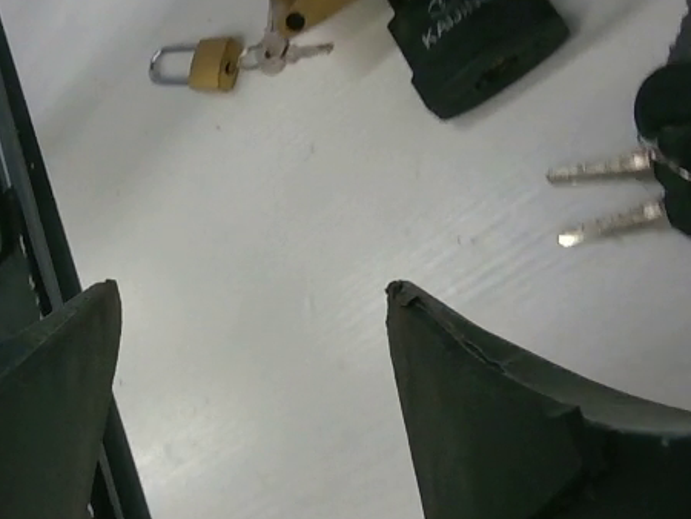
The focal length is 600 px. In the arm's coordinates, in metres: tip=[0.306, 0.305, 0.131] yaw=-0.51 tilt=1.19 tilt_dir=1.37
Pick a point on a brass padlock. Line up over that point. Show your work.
Brass padlock: pixel (215, 68)
Where the gripper would land: (437, 310)
Gap right in the picture ≈ -0.111 m
Gap up in the picture ≈ 0.134 m
Picture right, in the arm's axes = (cos(yaw), sin(yaw)) = (cos(-0.51), sin(-0.51)) = (0.873, -0.488)
Picture up, in the arm's axes = (-sin(yaw), cos(yaw)) = (0.488, 0.873)
Move = gap right × picture right + gap up × picture up = -0.111 × (0.873, -0.488) + 0.134 × (0.488, 0.873) = (-0.032, 0.171) m
Target = tip + move = (0.306, 0.305) + (-0.032, 0.171) = (0.274, 0.476) m
Distance to move = √((-0.032)² + 0.171²) = 0.174 m
Lined up before moving (within 0.02 m)? 0.174 ≥ 0.02, so no
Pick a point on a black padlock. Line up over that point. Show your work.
Black padlock: pixel (473, 34)
Where the gripper would land: (437, 310)
Gap right in the picture ≈ 0.032 m
Gap up in the picture ≈ 0.100 m
Picture right, in the arm's axes = (cos(yaw), sin(yaw)) = (cos(-0.51), sin(-0.51)) = (0.873, -0.488)
Picture up, in the arm's axes = (-sin(yaw), cos(yaw)) = (0.488, 0.873)
Move = gap right × picture right + gap up × picture up = 0.032 × (0.873, -0.488) + 0.100 × (0.488, 0.873) = (0.077, 0.072) m
Target = tip + move = (0.306, 0.305) + (0.077, 0.072) = (0.383, 0.377) m
Distance to move = √(0.077² + 0.072²) = 0.105 m
Lined up before moving (within 0.02 m)? 0.105 ≥ 0.02, so no
